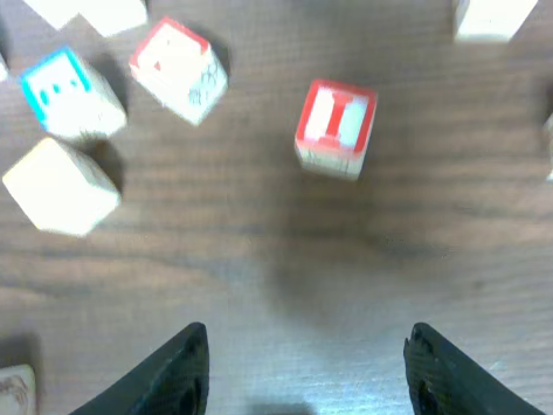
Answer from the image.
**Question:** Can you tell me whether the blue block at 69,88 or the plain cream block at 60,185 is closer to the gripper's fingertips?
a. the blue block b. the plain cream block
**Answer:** b

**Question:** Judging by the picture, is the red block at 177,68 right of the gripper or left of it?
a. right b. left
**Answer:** b

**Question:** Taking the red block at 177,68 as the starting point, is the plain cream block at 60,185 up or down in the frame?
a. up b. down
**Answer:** b

